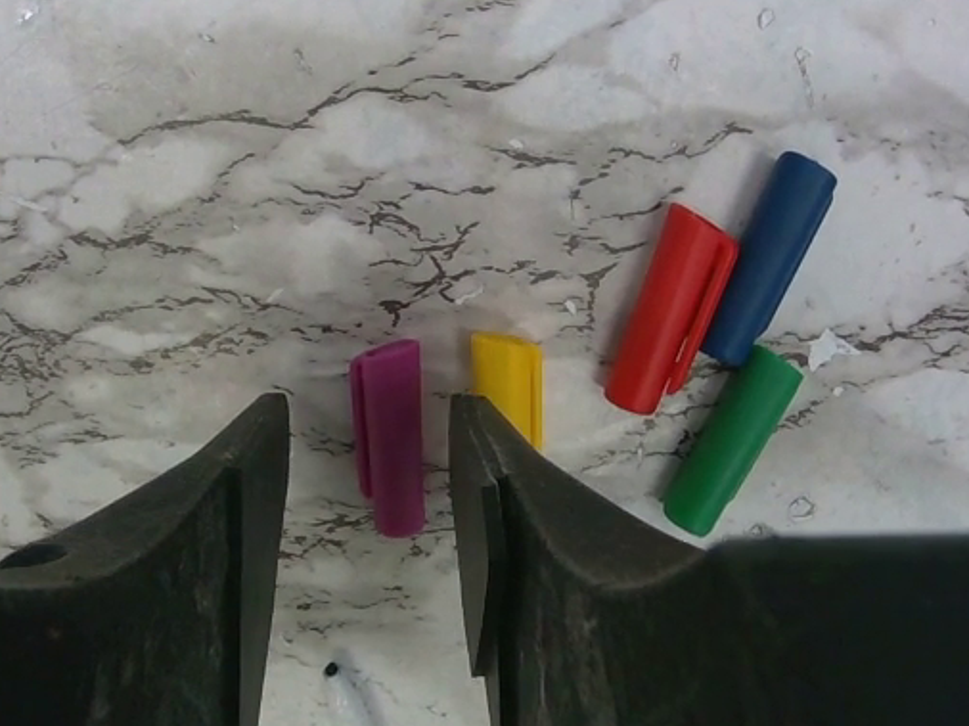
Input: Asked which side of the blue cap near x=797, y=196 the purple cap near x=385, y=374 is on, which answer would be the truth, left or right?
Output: left
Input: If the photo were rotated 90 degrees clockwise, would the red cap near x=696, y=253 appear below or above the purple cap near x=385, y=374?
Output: below
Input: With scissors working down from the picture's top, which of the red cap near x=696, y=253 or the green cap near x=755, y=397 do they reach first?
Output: the red cap
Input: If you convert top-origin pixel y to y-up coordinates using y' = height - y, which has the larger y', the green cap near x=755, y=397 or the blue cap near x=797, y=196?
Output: the blue cap
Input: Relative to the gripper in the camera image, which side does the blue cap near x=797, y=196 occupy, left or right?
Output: right
